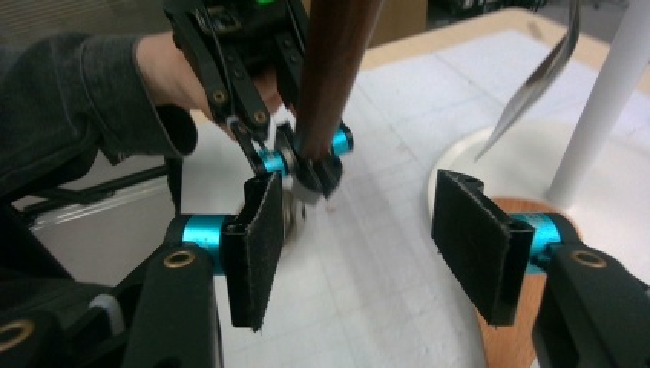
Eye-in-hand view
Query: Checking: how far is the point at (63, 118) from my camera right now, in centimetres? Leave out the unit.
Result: 27.5
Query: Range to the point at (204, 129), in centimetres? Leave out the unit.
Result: 44.9
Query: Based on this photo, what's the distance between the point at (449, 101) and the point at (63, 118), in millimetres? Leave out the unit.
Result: 392
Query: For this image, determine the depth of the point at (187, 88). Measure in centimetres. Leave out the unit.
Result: 22.7
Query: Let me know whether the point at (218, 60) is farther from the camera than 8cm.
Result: yes
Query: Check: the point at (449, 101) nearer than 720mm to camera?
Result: yes
